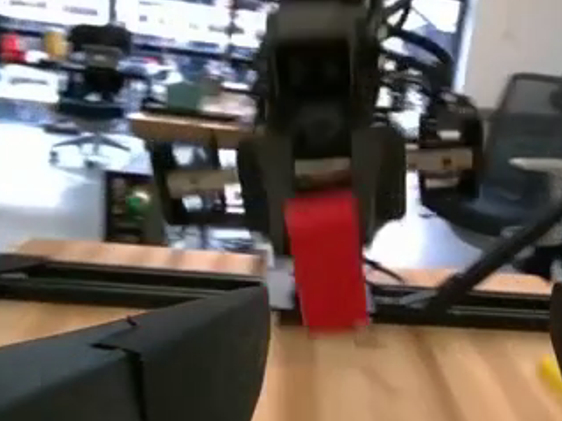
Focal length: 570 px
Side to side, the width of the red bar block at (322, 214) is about 3 cm.
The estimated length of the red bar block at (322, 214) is 6 cm.
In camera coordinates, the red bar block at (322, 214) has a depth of 26 cm.
